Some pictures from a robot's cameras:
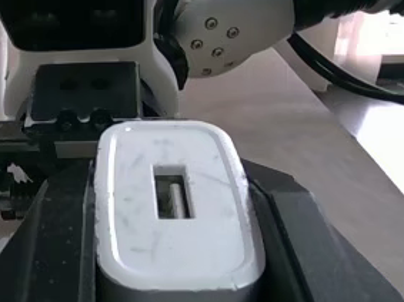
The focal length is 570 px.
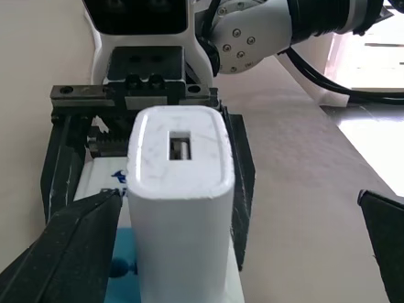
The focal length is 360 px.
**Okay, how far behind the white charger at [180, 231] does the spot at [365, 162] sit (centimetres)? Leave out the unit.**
14.7

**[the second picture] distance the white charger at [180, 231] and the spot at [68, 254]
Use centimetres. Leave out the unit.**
2.5

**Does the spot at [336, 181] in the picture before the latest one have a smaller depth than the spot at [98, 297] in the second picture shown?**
no

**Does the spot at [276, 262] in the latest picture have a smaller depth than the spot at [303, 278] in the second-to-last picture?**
no

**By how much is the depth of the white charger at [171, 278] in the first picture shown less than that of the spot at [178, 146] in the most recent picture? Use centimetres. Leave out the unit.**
2.4

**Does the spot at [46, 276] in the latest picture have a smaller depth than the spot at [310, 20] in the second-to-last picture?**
yes

